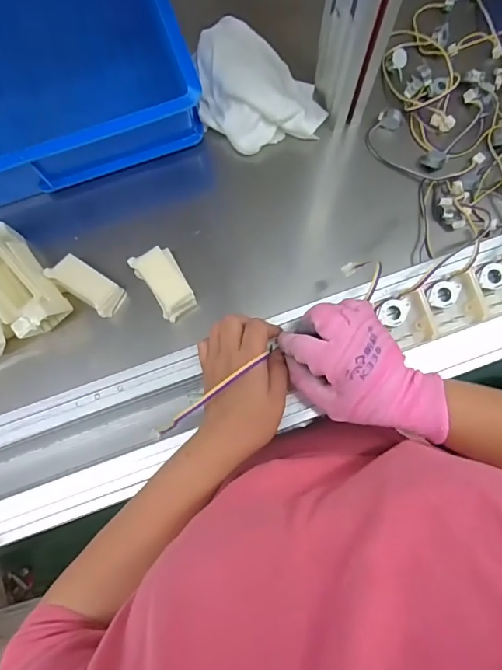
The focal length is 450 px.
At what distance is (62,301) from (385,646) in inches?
18.51

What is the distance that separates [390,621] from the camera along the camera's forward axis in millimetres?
204

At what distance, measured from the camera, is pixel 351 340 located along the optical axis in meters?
0.347

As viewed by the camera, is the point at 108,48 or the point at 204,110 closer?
the point at 204,110

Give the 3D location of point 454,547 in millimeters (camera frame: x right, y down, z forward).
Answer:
(100, 104, 221)

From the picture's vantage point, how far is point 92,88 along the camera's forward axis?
2.148 feet

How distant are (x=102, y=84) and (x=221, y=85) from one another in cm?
20.9

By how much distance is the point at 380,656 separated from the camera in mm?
193

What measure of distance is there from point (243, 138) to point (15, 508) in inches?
19.41

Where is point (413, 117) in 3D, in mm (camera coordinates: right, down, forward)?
(218, -292, 604)

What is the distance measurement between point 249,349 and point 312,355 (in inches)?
2.22

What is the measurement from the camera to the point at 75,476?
42.0 centimetres

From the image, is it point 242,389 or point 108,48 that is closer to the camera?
point 242,389

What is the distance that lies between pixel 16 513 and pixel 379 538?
0.342 metres

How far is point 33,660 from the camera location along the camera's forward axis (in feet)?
0.904

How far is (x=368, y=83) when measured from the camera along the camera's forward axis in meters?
0.538

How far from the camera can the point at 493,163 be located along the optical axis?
0.579 metres

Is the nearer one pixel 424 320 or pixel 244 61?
pixel 424 320

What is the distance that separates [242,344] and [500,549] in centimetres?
23.1

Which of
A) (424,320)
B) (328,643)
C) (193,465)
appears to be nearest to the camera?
(328,643)

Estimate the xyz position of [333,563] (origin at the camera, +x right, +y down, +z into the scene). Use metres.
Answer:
(0.043, 0.119, 0.235)

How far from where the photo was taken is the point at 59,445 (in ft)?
1.765

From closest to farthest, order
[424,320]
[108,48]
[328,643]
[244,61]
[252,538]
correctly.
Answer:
[328,643] → [252,538] → [424,320] → [244,61] → [108,48]
